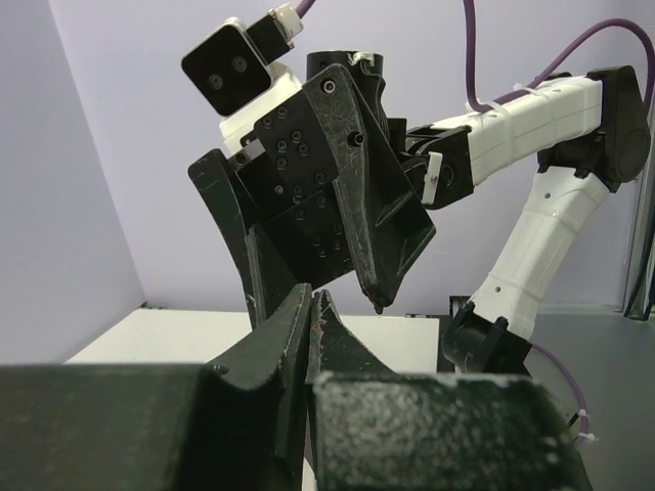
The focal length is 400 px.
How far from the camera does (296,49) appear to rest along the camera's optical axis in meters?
0.698

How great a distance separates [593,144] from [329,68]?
34.1 centimetres

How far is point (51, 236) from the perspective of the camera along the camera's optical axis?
775 millimetres

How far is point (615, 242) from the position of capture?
666 millimetres

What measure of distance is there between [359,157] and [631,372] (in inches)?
23.33

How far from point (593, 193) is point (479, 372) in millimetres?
229

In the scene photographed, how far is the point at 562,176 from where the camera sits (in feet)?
1.412

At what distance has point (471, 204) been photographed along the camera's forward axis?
28.47 inches

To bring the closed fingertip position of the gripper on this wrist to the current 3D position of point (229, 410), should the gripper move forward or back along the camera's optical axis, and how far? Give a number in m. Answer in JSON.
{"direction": "back", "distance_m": 0.106}

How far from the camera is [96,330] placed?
87.0cm

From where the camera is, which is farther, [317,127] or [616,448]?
[616,448]

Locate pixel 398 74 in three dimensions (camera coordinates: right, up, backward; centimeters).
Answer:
(12.3, 29.5, -67.1)

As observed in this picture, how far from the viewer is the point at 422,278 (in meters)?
0.807

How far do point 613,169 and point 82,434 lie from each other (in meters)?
0.502

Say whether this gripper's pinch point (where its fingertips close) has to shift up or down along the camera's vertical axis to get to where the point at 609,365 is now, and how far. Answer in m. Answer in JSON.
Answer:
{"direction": "down", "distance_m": 0.151}

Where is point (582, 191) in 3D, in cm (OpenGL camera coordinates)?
(27.0, 6.1, -41.8)

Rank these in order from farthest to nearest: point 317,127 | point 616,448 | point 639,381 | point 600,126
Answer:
point 639,381, point 616,448, point 600,126, point 317,127

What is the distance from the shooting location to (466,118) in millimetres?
369

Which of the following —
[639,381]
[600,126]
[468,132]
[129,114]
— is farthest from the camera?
[129,114]

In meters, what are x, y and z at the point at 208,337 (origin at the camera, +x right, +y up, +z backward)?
(-0.234, -0.174, -0.803)

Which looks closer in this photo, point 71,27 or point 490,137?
point 490,137

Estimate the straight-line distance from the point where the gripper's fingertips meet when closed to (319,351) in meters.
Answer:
0.061

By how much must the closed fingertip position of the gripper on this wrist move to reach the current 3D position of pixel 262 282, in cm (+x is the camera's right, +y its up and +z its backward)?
(-2.7, 0.1, -5.4)

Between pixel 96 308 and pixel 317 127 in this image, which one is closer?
pixel 317 127

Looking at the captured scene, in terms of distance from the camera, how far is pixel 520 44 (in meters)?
0.608

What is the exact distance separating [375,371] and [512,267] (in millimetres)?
423

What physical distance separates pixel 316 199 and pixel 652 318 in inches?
28.36
